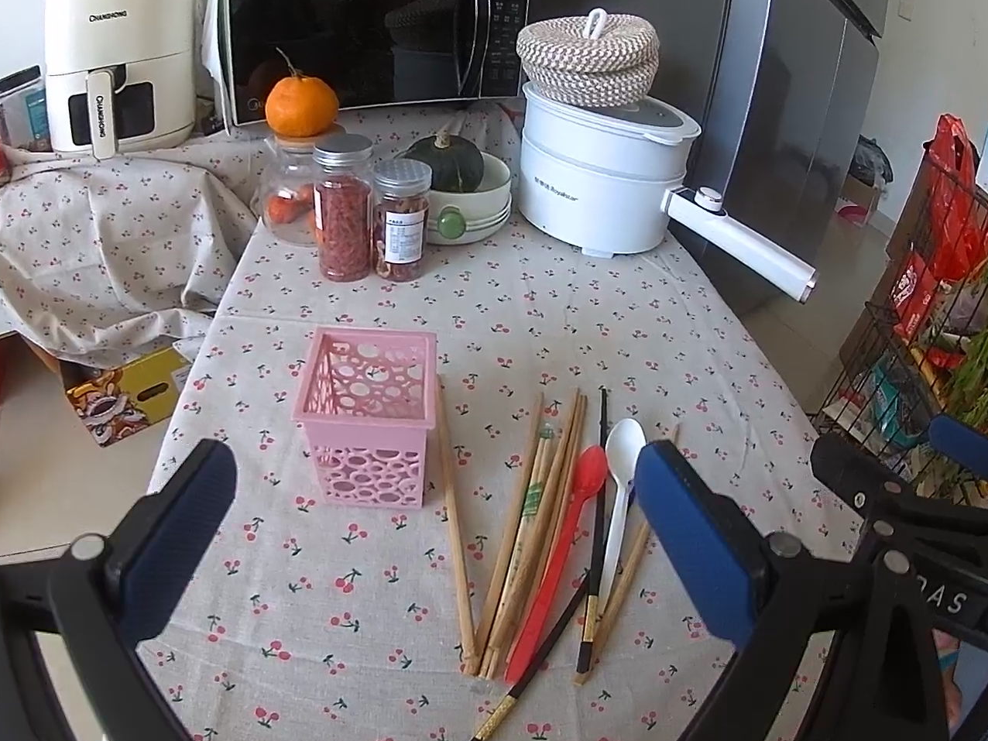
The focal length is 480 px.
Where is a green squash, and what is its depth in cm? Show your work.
Pixel: (456, 164)
Edges: (427, 137), (475, 190)
Span in the image = sqrt((475 - 427)**2 + (190 - 137)**2) = 72 px
Actual span ~ 8.7 cm
Depth = focal length * actual span / span in the image = 480 * 8.7 / 72 = 58.0 cm
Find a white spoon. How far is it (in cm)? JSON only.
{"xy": [624, 444], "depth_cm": 34.4}
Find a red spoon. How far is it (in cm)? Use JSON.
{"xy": [590, 471], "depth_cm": 32.3}
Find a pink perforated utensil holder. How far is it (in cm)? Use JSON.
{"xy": [383, 437], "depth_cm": 25.4}
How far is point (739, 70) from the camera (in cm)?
51.1
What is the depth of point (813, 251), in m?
1.04
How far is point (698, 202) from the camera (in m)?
0.48
